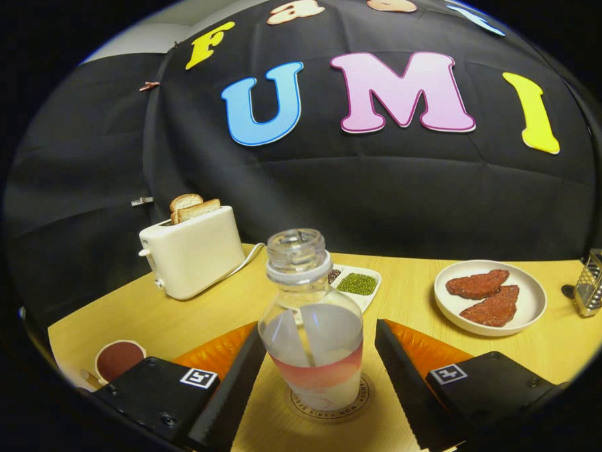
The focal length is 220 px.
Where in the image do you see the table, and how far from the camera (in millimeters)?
(156, 321), 303 millimeters

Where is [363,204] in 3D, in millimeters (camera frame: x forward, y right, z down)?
(528, 155, -63)

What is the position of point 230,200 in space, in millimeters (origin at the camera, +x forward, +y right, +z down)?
(717, -242, -101)

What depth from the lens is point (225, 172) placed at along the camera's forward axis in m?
0.692

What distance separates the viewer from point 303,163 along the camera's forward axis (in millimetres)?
567

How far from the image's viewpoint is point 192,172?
0.768 meters

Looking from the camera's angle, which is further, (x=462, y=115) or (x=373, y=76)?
(x=373, y=76)

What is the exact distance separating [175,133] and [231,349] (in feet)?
3.276

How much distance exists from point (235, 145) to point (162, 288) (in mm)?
523

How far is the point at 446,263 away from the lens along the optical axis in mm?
379

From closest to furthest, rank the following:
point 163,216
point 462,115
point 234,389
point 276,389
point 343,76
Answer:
point 234,389, point 276,389, point 462,115, point 343,76, point 163,216

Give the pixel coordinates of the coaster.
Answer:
(358, 402)

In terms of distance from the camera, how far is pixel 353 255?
491 mm

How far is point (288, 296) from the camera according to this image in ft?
0.342

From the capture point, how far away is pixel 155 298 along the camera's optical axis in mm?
387

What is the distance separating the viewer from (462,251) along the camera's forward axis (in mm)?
444

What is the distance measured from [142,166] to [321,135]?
2.924 ft

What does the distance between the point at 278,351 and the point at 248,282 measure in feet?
1.145

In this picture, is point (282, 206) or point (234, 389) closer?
point (234, 389)
